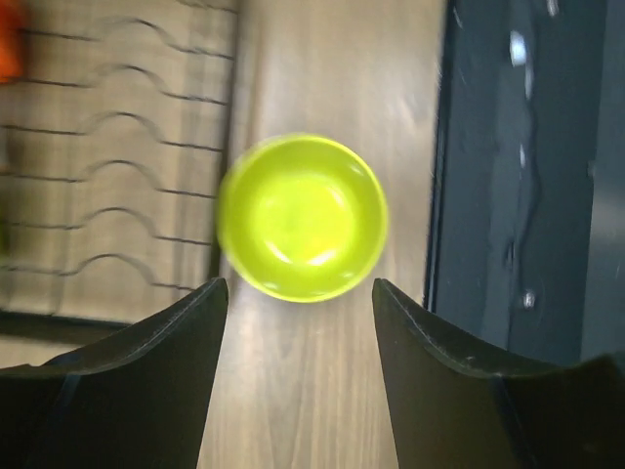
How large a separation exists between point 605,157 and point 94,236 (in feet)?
1.397

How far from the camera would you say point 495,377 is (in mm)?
49

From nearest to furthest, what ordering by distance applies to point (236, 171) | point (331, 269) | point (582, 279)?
point (236, 171), point (331, 269), point (582, 279)

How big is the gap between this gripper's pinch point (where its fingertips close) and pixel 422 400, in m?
0.075

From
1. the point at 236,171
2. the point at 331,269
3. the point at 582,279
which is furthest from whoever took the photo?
the point at 582,279

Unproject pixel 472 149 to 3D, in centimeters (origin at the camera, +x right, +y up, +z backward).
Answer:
(12.9, 7.4, -31.2)

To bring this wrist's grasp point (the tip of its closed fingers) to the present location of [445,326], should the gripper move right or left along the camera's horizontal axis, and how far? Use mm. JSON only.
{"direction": "right", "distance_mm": 39}

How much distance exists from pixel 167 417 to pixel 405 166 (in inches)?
10.54

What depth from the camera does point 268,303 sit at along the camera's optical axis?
31.2 cm

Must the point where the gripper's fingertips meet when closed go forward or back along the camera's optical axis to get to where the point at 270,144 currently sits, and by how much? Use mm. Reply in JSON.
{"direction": "forward", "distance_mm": 106}

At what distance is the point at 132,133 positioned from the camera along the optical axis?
0.307 m

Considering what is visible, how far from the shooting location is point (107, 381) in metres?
0.064

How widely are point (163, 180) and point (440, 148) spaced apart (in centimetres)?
22.7

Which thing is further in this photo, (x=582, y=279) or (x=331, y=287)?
(x=582, y=279)

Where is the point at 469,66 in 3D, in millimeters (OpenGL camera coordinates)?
(126, 141, -310)

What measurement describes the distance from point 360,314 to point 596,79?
27.3cm

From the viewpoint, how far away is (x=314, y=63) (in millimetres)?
308

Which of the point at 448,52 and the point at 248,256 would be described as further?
the point at 448,52

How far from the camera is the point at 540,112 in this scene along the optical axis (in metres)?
0.311

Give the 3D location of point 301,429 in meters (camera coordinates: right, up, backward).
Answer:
(-0.012, -0.158, -0.316)

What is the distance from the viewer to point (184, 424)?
9.9cm

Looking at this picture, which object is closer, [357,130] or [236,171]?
[236,171]

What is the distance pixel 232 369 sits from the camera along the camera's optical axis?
31.3 centimetres

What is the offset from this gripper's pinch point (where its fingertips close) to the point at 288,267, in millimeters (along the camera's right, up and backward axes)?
(-14, -2, -141)

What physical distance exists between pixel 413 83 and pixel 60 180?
29.7 centimetres

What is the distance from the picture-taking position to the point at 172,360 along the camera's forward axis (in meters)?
0.091

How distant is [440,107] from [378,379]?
0.751 feet
